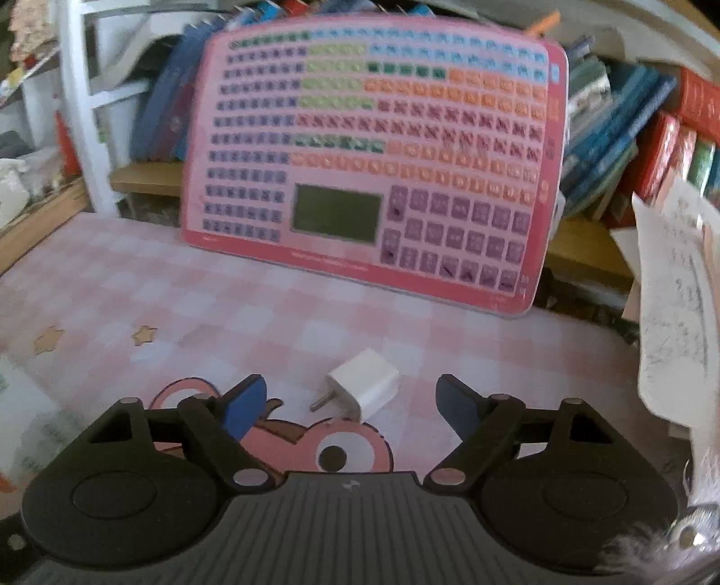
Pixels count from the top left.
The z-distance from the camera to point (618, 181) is 9.1 in.
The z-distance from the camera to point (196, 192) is 10.7 in.
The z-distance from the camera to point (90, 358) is 7.0 in.
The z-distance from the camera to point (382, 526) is 1.7 in.
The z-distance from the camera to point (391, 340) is 8.1 in.
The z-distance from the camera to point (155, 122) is 14.0 in.
